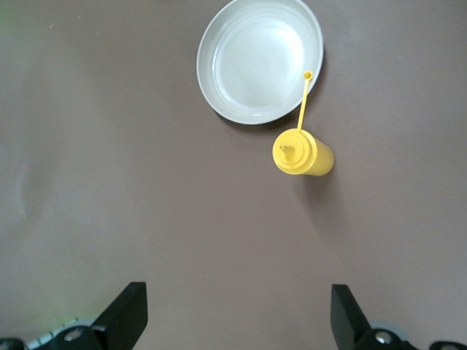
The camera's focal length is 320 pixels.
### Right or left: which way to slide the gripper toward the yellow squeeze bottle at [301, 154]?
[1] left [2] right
[2] right

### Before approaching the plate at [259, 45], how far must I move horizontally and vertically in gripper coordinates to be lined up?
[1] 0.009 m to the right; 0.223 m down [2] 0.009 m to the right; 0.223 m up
[2] 0.009 m to the right; 0.223 m up

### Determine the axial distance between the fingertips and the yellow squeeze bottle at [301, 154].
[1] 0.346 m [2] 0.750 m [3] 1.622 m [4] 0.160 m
[4] 0.160 m

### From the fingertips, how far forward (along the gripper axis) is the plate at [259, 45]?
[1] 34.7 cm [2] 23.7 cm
[1] 34.7 cm

